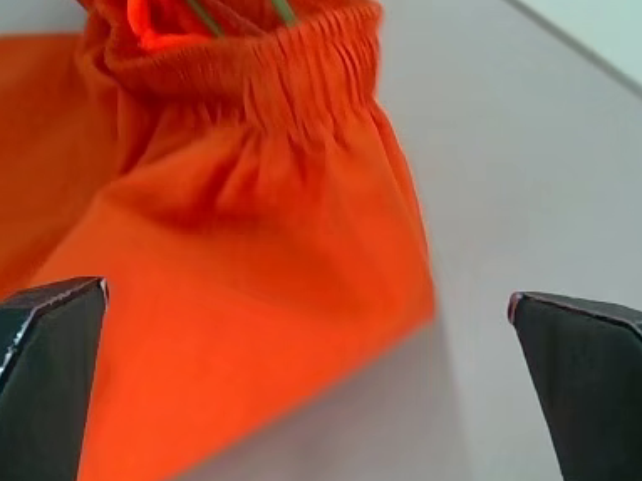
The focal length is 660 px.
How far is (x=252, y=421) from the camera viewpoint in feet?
0.525

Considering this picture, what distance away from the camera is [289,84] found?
0.175 metres

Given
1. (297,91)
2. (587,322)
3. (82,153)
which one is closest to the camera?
(587,322)

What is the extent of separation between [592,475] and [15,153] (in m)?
0.235

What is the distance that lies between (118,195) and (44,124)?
100 mm

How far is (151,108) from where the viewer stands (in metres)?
0.224

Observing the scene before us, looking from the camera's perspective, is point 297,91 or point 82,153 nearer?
point 297,91

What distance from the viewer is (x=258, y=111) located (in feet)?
0.595

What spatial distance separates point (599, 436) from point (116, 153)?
0.667 ft

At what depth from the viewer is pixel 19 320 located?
0.069m

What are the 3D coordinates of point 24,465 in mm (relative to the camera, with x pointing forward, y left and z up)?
(63, 30, -23)

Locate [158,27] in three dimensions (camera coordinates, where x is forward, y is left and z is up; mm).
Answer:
(218, 55, 71)

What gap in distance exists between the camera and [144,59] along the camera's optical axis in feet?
0.695

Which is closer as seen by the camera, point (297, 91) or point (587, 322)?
point (587, 322)

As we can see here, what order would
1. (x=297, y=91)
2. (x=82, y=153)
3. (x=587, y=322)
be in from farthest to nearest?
(x=82, y=153), (x=297, y=91), (x=587, y=322)

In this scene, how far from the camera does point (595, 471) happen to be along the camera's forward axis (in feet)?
0.267

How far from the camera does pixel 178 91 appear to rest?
0.670ft

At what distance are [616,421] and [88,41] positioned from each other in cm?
23.2

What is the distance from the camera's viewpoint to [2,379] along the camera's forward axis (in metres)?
0.060

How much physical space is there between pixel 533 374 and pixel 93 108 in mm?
205

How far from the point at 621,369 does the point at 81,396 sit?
66 mm

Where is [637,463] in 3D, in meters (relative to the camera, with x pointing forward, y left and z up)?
(0.074, -0.034, -0.024)
